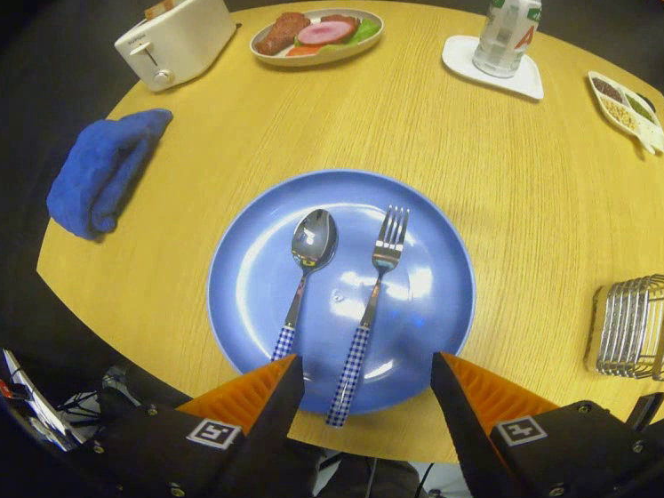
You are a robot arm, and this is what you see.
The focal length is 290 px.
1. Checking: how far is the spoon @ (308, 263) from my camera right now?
0.212 m
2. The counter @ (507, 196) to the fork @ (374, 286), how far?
0.149 m
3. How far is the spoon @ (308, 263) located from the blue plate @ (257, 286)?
0.047 m
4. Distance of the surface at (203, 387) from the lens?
0.211 m
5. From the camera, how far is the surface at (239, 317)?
0.211 m
